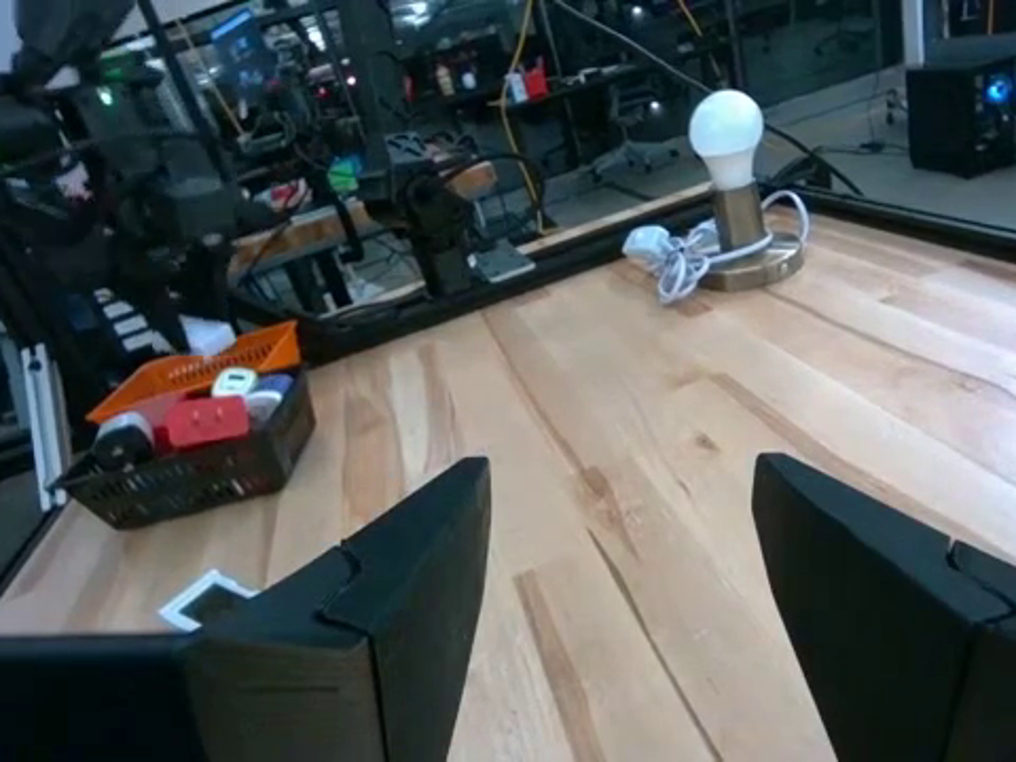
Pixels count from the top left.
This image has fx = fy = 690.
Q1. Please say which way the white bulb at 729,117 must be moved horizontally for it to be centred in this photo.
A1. Left

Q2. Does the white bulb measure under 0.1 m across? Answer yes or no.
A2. Yes

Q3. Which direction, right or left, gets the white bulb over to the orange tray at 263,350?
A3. Left

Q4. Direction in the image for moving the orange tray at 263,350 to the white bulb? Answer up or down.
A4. Up

